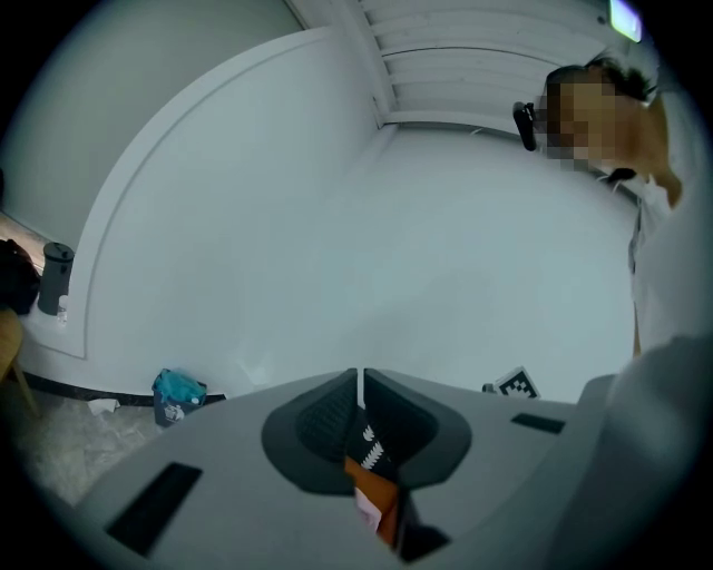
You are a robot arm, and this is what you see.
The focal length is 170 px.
(1) In terms of distance from the camera, by what margin does the spot at column 333, row 277 exceed the spot at column 414, row 362?
Solution: Roughly 10.3 inches.
(2) In terms of distance from the camera, by what margin does the spot at column 350, row 175 exceed the spot at column 352, row 343?
Solution: Roughly 13.5 inches.
(3) What's the depth of the spot at column 456, row 357 in this frame?
Solution: Depth: 23.7 inches.
(4) What's the length of the vector from the spot at column 456, row 357 to the spot at column 333, row 277?
Solution: About 27.9 inches.
(5) Based on this photo, what's the distance between the spot at column 350, row 175 and the spot at column 414, row 362?
Solution: approx 50.1 inches
